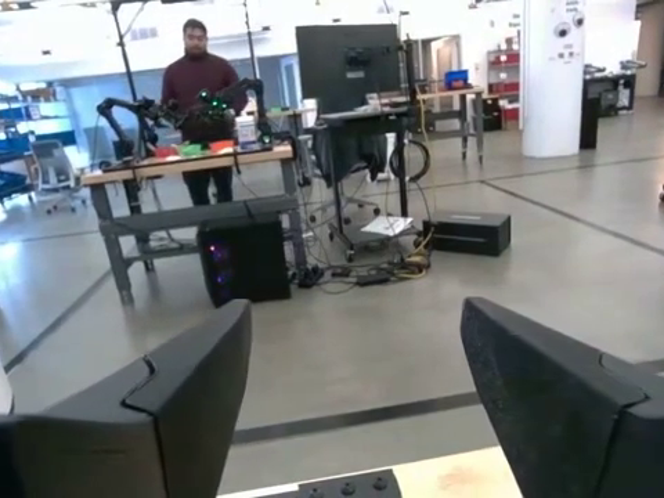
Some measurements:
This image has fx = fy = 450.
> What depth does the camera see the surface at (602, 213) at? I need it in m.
I'd estimate 2.60 m.
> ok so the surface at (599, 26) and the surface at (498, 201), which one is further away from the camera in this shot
It would be the surface at (599, 26).
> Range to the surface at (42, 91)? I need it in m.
I'd estimate 4.27 m.
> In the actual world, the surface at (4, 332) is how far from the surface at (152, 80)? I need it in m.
Close to 2.43 m.
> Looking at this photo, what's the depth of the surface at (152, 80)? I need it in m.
3.77 m from the camera.
